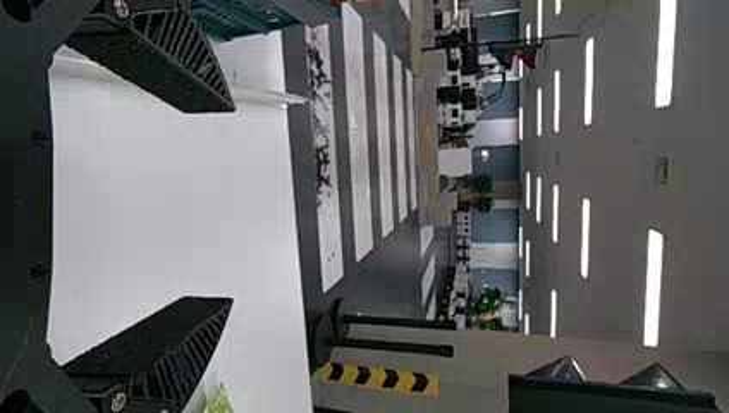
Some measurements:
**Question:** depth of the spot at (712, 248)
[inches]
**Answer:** 106.9

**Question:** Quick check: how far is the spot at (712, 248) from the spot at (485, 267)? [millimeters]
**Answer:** 11182

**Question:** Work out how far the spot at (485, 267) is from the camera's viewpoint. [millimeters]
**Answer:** 13567

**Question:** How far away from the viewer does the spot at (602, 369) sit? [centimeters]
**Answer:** 238.7

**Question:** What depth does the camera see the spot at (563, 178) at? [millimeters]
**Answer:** 7322

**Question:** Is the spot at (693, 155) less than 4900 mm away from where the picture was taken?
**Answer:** Yes

